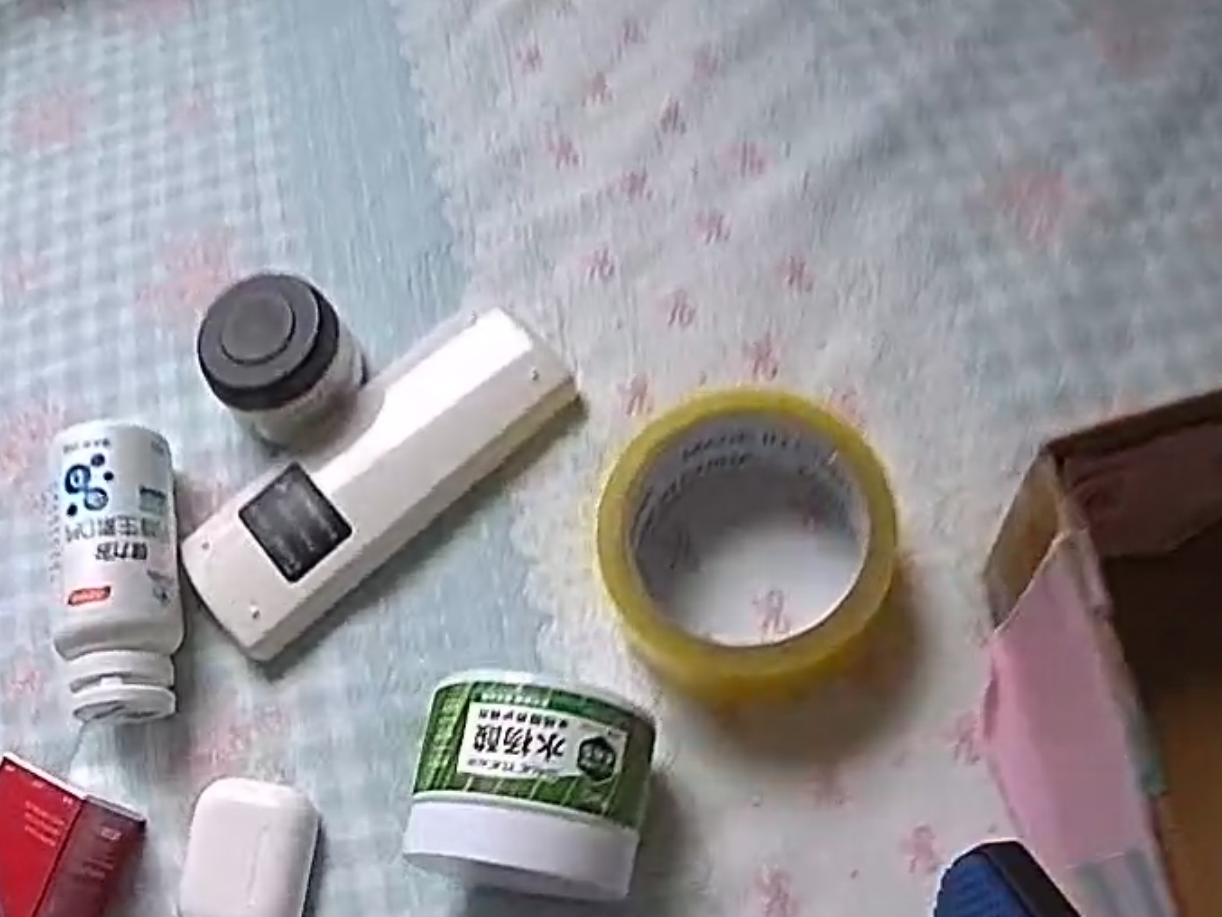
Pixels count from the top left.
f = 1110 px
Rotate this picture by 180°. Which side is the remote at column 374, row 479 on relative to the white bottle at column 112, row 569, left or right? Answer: left
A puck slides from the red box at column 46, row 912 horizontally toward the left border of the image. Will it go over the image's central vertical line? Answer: no
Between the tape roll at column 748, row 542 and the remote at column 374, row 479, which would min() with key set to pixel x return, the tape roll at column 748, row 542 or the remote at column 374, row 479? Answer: the remote
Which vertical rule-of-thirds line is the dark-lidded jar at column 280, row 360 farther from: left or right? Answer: right
